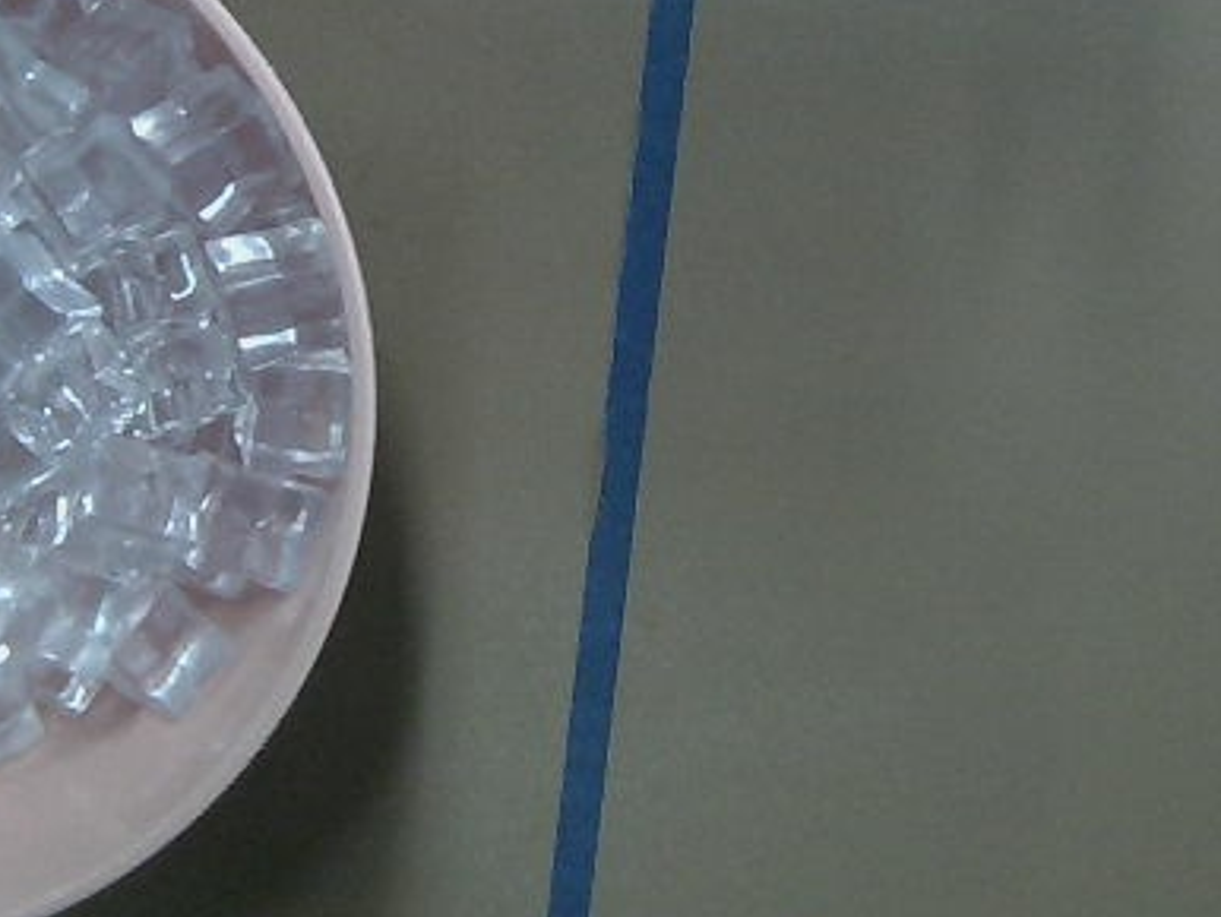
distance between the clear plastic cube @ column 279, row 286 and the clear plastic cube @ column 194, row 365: 2.4 cm
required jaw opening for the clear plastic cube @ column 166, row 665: 1.8 cm
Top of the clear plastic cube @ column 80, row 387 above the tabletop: 5.8 cm
